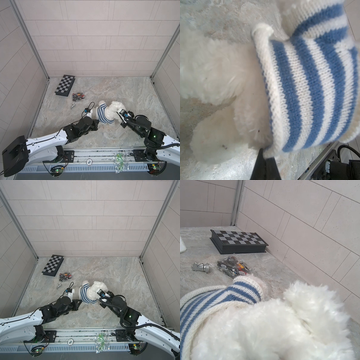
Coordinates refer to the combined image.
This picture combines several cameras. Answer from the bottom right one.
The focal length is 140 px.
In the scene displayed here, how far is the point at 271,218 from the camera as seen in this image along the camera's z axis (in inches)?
29.15

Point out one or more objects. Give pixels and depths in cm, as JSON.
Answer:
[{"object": "folded chessboard case", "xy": [239, 240], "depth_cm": 63.6}]

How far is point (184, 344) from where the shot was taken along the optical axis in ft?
0.381

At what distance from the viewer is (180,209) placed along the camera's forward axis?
2.135ft

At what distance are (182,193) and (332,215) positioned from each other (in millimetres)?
633

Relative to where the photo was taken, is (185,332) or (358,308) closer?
(185,332)

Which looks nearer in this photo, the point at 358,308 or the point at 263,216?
the point at 358,308

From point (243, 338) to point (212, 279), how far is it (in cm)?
39.2

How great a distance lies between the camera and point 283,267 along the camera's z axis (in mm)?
676

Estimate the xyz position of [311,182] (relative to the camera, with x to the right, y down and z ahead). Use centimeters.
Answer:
(15.9, -31.8, 59.7)

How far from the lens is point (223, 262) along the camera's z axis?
483 mm

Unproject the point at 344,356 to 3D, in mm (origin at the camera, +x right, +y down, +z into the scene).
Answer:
(48, 53, 88)

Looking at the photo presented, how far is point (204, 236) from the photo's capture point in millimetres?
638

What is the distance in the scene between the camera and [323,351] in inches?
3.43

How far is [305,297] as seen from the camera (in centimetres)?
10.2

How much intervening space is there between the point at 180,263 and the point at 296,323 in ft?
1.559

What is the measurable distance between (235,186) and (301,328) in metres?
0.864

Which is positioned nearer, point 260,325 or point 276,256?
point 260,325
